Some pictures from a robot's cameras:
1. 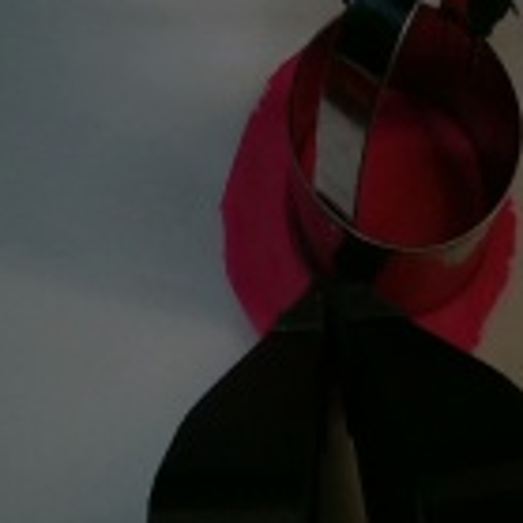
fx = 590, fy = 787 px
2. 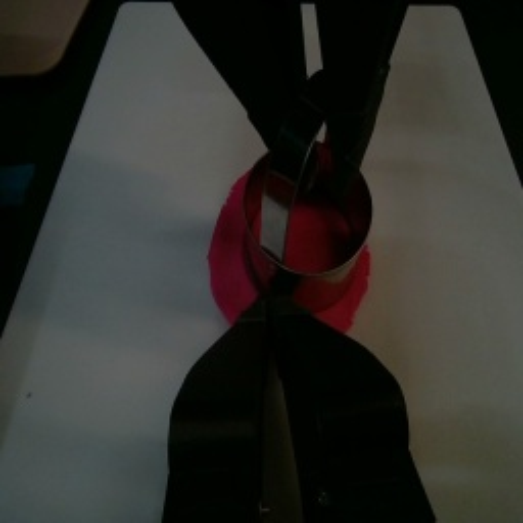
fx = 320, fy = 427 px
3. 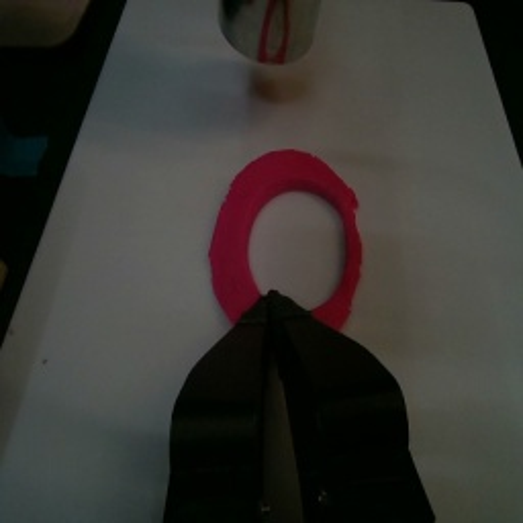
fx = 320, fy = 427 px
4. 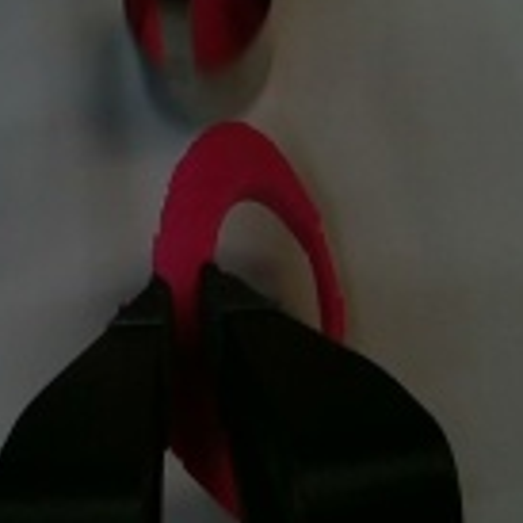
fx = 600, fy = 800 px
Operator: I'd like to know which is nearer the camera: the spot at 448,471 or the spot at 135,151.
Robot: spot at 448,471
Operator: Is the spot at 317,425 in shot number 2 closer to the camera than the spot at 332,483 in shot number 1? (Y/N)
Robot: Y
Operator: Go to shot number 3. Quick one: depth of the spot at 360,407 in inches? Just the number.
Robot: 2.8
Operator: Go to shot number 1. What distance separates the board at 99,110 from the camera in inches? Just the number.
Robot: 7.6
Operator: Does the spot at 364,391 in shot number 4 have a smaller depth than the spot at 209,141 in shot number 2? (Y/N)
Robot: Y
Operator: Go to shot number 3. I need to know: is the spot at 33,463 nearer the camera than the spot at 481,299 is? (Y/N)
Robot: Y
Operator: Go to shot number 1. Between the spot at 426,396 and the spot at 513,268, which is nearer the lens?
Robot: spot at 426,396
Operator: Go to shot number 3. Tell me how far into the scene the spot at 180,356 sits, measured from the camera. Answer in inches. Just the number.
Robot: 5.7
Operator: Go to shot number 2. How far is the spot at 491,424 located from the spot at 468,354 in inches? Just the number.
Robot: 0.9
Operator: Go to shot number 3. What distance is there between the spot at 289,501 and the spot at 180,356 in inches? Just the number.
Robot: 2.5
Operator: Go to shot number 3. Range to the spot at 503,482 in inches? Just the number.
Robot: 5.2
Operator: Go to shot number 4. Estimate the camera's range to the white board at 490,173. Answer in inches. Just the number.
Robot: 9.2
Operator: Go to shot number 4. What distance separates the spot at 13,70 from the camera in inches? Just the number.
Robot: 9.4
